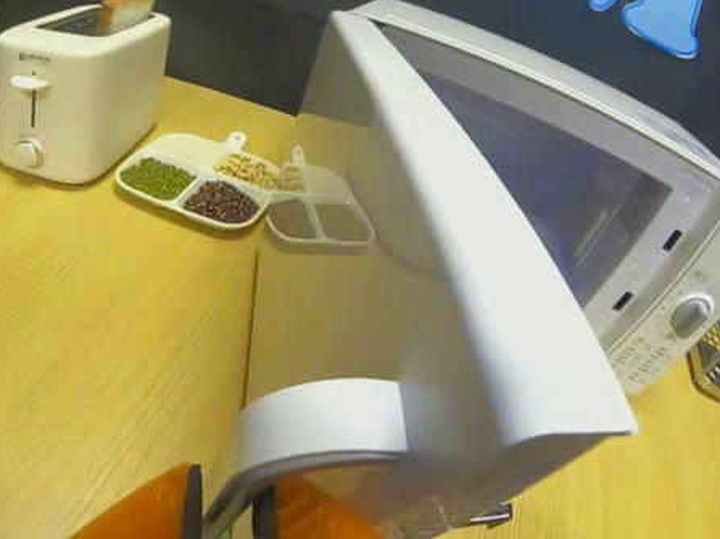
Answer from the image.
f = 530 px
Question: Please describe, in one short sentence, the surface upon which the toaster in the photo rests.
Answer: The toaster rests on a light yellowish surface with a wood-grain appearance.

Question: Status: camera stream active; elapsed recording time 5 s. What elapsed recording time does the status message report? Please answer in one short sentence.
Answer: The reported elapsed recording time is 5 s.

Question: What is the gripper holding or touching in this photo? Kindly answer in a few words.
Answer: The handle of the microwave door.

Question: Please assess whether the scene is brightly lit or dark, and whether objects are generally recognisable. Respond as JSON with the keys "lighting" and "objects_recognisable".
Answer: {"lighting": "bright", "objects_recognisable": true}

Question: Guess how far the white toaster located at column 76, row 90 is from the lens.
Answer: Approximately 389 mm.

